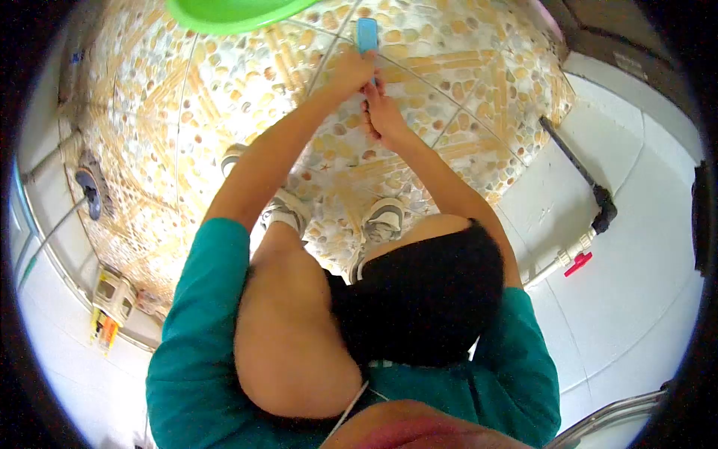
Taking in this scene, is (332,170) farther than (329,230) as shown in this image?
No

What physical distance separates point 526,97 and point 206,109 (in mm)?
748

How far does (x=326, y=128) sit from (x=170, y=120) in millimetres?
396

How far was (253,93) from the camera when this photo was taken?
384mm

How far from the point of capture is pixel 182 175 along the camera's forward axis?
47.4 cm

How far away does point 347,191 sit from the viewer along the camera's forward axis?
572mm

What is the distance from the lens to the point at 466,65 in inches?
14.22

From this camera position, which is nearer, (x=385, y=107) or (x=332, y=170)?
(x=385, y=107)

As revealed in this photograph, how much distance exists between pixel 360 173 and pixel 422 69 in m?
0.281

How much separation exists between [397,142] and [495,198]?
41.3cm

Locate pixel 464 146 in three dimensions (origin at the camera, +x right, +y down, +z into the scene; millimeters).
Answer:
(255, -179, 494)

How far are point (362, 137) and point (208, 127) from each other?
360mm

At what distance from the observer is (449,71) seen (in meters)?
0.374

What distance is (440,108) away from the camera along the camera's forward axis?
43.1 cm

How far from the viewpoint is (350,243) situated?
0.687 metres

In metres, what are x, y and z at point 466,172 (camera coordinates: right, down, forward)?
(0.276, -0.125, 0.542)

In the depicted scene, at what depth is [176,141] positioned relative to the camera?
410 millimetres

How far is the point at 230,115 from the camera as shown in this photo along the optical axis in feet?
1.329

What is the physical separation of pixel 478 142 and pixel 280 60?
48.0cm

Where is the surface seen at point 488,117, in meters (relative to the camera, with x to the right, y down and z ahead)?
(0.304, -0.241, 0.439)
